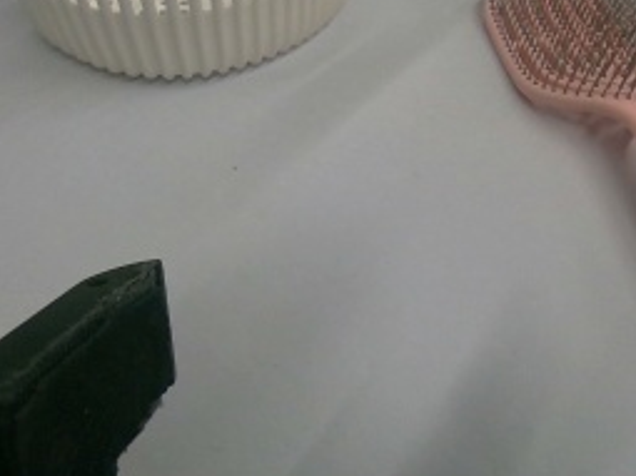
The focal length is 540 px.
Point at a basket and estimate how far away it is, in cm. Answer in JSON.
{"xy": [173, 6], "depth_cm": 19.2}
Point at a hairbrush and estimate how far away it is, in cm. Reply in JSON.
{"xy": [634, 108], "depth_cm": 21.2}
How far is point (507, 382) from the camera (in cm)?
15.9
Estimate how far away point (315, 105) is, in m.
0.225
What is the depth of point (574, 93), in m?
0.224
